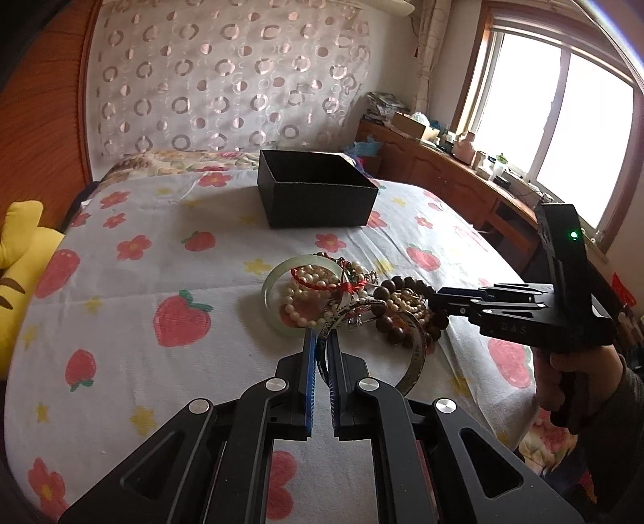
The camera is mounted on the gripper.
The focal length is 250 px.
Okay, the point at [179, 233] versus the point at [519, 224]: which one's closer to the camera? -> the point at [179, 233]
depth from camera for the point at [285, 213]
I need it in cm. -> 27 centimetres
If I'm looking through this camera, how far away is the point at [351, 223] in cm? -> 31 centimetres
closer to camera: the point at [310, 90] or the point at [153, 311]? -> the point at [153, 311]
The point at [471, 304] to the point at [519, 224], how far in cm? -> 136 centimetres
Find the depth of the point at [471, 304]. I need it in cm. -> 17 centimetres
